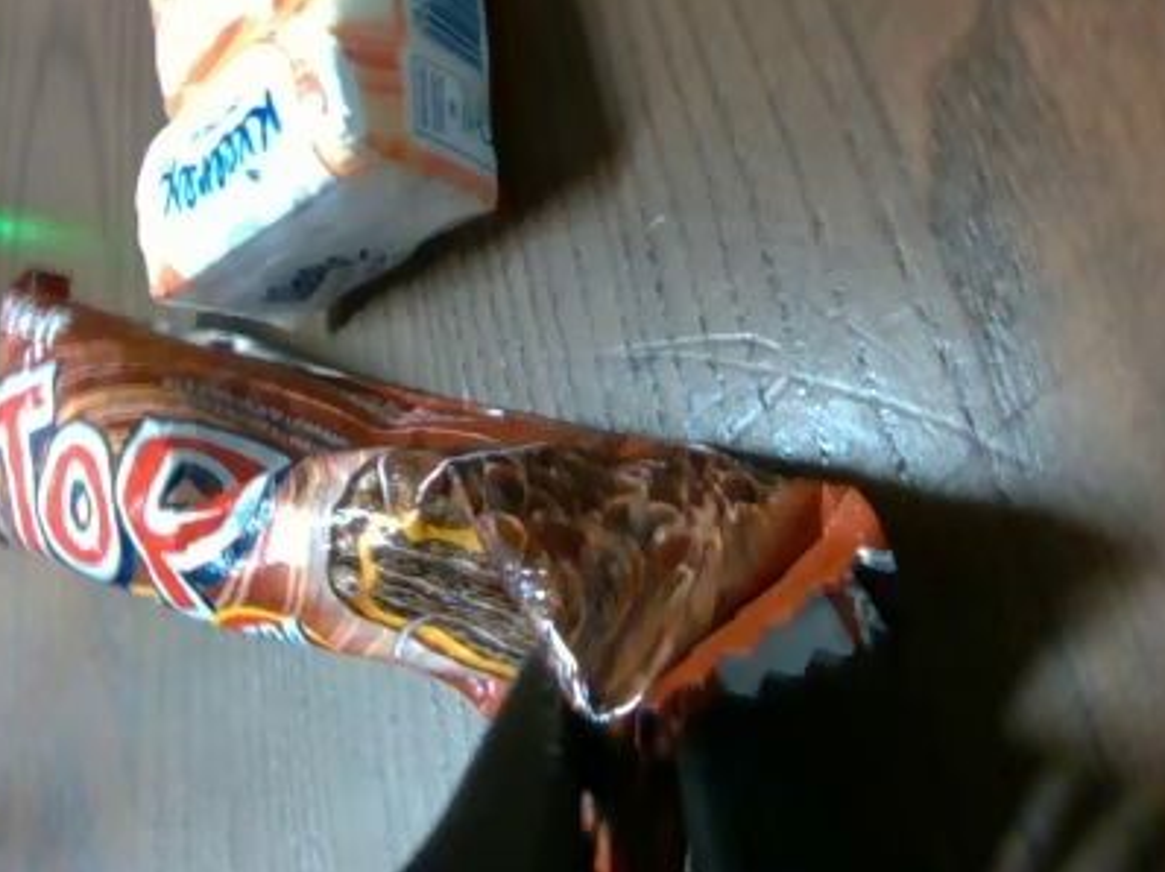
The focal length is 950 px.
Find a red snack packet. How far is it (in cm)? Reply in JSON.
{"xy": [367, 519], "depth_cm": 9.1}
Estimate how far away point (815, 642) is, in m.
0.081
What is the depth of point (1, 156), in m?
0.296
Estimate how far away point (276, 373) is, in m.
0.112
